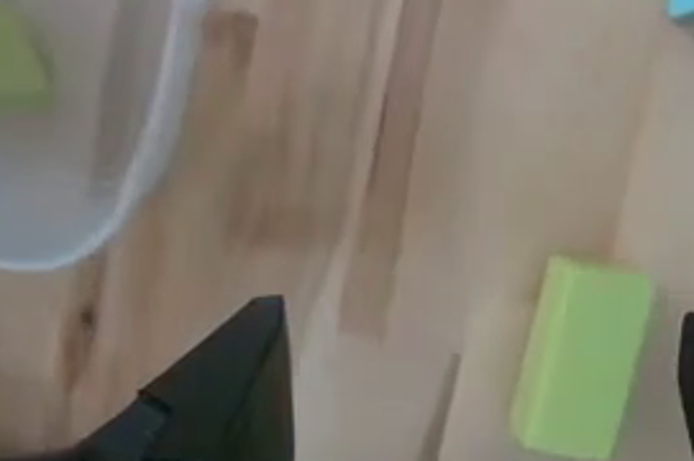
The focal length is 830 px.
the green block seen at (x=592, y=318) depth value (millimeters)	266
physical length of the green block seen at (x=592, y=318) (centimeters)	6.4
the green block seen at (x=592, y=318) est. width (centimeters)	3.5
